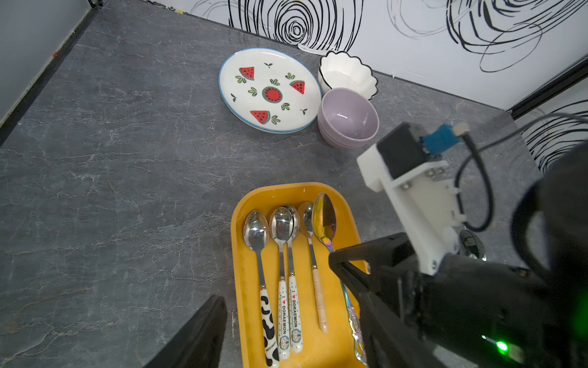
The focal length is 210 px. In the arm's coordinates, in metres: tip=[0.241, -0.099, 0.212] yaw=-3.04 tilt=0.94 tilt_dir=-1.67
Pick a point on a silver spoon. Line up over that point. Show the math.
Silver spoon: at (256, 236)
Spot straight below the gripper: (250, 295)
Error right in the image ≈ 0.000 m
Error up in the image ≈ 0.069 m
Image right, in the arm's axes = (cos(yaw), sin(yaw)) = (cos(-3.04), sin(-3.04)) = (-0.995, -0.101)
Image up, in the arm's axes = (-sin(yaw), cos(yaw)) = (0.101, -0.995)
Move = error right × image right + error up × image up = 0.000 × (-0.995, -0.101) + 0.069 × (0.101, -0.995) = (0.007, -0.069) m
Goal = tip + move = (0.241, -0.099) + (0.007, -0.069) = (0.248, -0.168) m
Distance to move = √(0.007² + (-0.069)²) = 0.069 m
Already lined up (within 0.02 m)? 0.069 ≥ 0.02, so no
